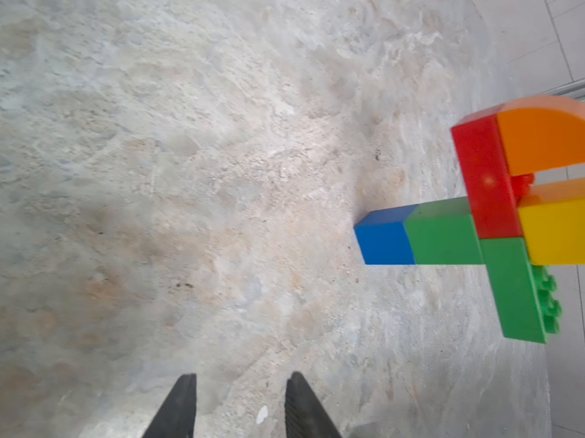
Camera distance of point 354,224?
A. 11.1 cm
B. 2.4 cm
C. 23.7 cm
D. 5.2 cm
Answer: C
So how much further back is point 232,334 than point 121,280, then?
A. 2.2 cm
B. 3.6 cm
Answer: B
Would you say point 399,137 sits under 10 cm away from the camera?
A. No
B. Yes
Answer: A
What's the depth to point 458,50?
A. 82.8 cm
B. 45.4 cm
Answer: B
